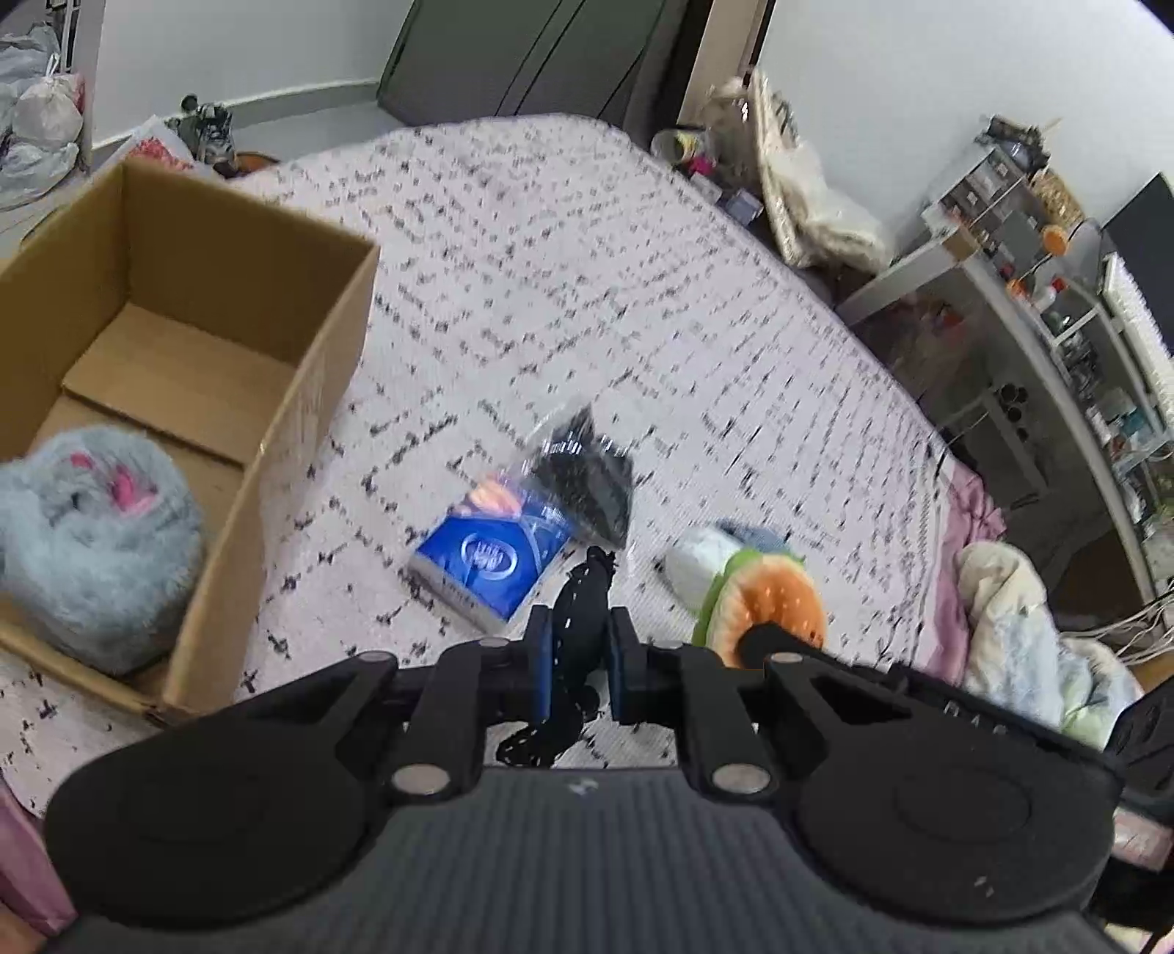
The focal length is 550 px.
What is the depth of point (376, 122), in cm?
120.6
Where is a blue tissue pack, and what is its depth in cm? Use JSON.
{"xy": [486, 555], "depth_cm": 23.3}
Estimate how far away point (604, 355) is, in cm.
36.3
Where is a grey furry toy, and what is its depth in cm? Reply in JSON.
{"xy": [128, 514], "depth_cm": 13.2}
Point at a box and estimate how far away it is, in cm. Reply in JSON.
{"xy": [181, 310], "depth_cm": 21.7}
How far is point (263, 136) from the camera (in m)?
0.97
